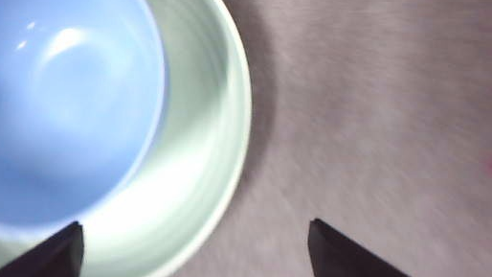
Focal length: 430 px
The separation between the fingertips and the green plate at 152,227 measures 11.7 centimeters.
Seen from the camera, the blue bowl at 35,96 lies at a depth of 26.9 centimeters.
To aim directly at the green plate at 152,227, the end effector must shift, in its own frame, down.
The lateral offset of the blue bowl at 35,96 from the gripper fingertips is 10.0 centimeters to the left.
